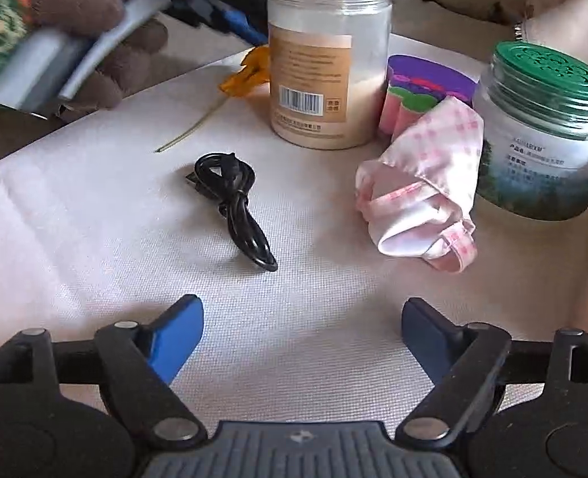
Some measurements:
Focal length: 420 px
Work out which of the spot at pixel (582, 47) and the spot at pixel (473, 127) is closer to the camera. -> spot at pixel (473, 127)
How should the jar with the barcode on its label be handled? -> It should be gripped firmly around its sides and kept upright while it is lifted.
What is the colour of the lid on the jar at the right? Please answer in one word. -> Green
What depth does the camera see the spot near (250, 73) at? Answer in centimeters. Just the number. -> 29.8
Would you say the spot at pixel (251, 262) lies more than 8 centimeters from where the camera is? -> Yes.
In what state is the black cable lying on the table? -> Coiled and bundled
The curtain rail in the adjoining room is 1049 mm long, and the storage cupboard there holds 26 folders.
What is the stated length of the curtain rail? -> The curtain rail is stated to be 1049 mm long.
